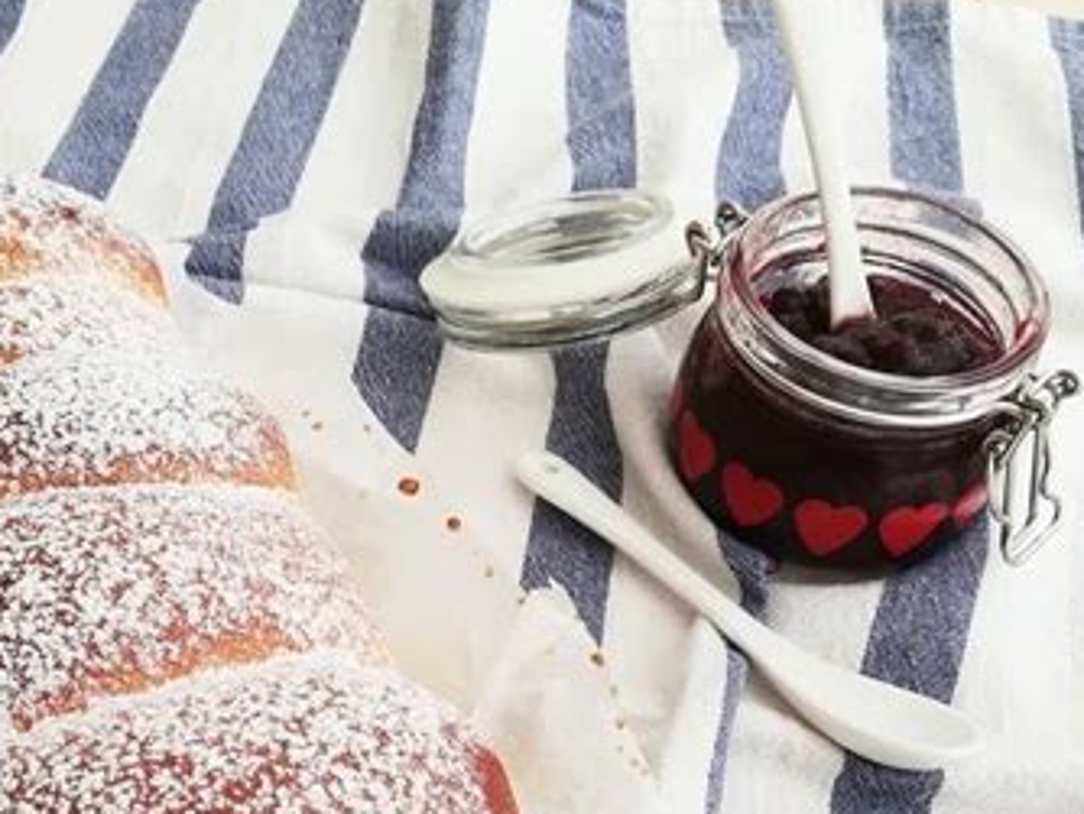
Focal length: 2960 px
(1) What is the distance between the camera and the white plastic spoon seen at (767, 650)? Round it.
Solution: The range from the camera to the white plastic spoon seen at (767, 650) is 61 centimeters.
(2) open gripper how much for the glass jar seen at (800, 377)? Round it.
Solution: The glass jar seen at (800, 377) has a width of 8 centimeters.
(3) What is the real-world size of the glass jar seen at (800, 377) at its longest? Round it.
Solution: Along its longest axis, the glass jar seen at (800, 377) measures 13 centimeters.
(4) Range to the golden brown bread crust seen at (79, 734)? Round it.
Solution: The z-distance from the camera to the golden brown bread crust seen at (79, 734) is 50 centimeters.
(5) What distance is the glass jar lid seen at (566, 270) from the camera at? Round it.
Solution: The camera is separated from the glass jar lid seen at (566, 270) by 66 centimeters.
